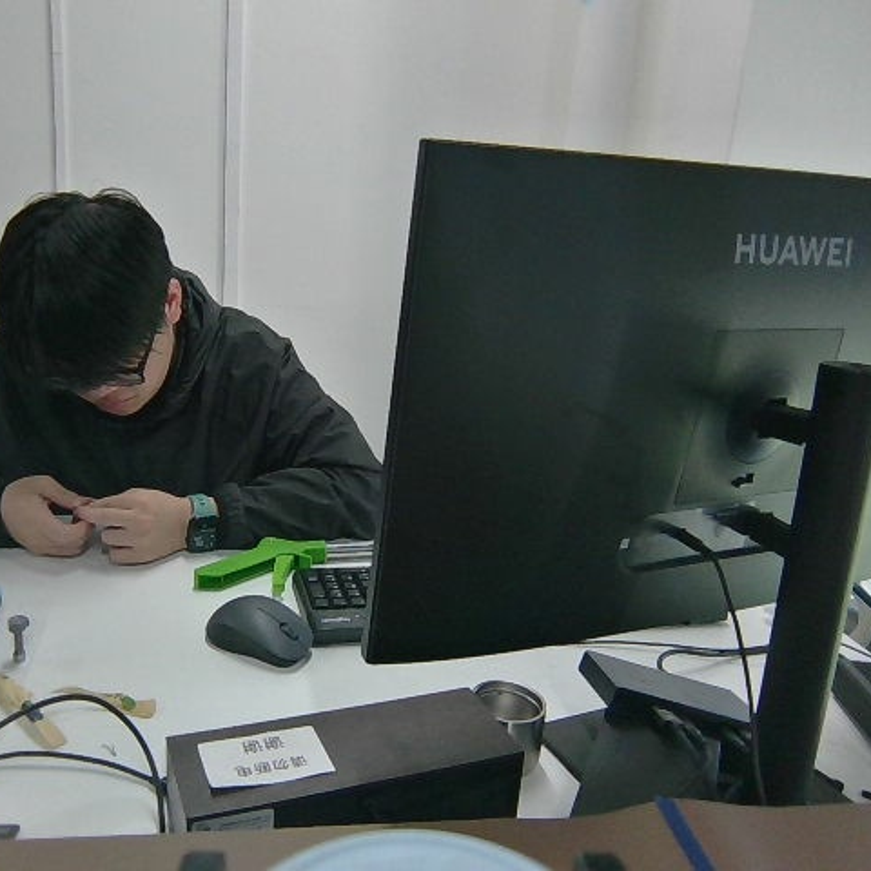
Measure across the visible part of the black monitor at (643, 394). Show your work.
Actual span ≈ 31.4 cm
Opposite edges: (622, 631), (665, 159)
Span in pixels = √((665 - 622)² + (631 - 159)²) = 474 px
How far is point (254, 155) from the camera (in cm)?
215.6
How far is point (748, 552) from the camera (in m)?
0.607
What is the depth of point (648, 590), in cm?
58.3
